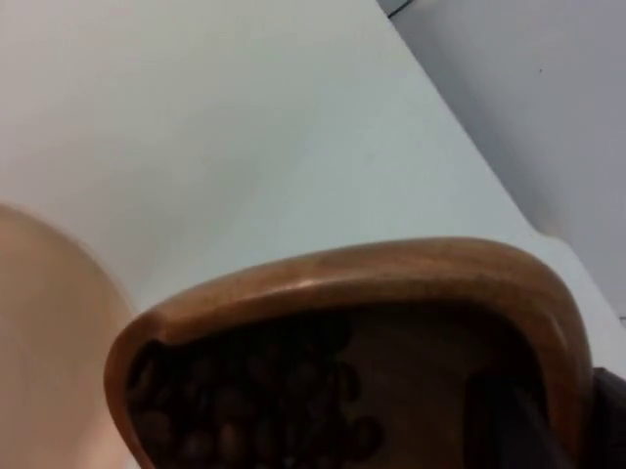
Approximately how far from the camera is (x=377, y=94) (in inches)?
20.41

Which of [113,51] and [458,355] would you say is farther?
[113,51]

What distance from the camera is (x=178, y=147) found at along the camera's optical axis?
422 millimetres

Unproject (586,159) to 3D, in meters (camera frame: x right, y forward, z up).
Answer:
(0.250, 0.547, 0.084)

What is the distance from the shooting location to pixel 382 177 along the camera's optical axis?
51.1 centimetres

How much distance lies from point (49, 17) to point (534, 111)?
1.329 feet

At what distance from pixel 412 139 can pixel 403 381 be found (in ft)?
1.41

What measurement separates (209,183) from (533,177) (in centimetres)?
34.2

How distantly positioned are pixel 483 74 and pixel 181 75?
28.3 cm

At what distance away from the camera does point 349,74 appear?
1.661 ft

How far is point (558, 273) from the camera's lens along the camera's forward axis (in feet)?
2.01

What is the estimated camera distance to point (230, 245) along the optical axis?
17.01 inches

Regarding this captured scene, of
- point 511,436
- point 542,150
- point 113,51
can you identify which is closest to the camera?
point 511,436

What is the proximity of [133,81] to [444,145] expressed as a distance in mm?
283

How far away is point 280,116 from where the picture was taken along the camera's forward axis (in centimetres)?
46.7

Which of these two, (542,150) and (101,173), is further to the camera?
(542,150)

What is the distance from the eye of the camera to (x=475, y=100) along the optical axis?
0.58 meters

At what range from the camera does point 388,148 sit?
20.41 inches

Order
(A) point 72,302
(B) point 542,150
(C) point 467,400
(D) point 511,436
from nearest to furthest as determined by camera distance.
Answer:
1. (D) point 511,436
2. (C) point 467,400
3. (A) point 72,302
4. (B) point 542,150

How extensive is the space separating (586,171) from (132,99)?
15.94 inches

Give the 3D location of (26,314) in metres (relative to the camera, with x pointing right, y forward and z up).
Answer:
(-0.171, 0.361, -0.038)

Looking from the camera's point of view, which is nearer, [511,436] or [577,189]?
[511,436]

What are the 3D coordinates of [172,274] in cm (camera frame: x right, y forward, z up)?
(-9.5, 40.8, -1.5)
